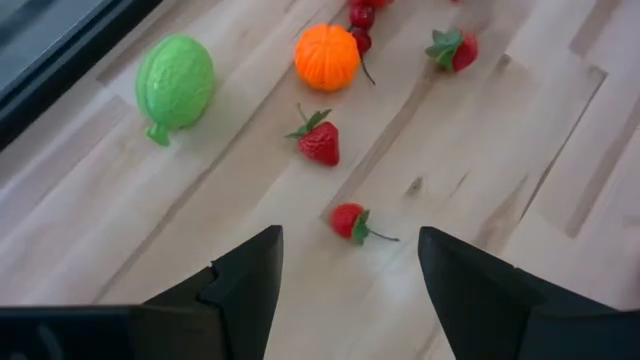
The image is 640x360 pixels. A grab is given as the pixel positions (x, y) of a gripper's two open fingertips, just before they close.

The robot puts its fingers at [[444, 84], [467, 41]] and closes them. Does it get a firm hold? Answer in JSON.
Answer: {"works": true}

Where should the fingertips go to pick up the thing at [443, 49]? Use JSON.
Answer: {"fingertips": [[417, 45], [477, 69]]}

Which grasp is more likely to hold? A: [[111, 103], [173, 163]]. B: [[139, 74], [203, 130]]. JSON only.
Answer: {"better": "B", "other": "slips"}

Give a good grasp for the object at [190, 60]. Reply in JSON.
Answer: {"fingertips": [[134, 131], [221, 61]]}

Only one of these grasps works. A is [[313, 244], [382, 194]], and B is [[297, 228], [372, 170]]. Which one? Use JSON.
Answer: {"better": "A", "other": "slips"}

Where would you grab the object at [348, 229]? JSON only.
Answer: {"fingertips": [[325, 242], [379, 208]]}

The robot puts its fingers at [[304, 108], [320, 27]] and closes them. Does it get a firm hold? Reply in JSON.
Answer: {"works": true}

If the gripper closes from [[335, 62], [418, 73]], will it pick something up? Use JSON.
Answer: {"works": false, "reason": "finger_hits_object"}

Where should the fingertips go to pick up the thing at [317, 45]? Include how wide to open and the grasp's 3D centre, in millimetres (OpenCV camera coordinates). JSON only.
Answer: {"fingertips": [[283, 64], [368, 73]], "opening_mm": 72, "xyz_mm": [3, -96, 271]}

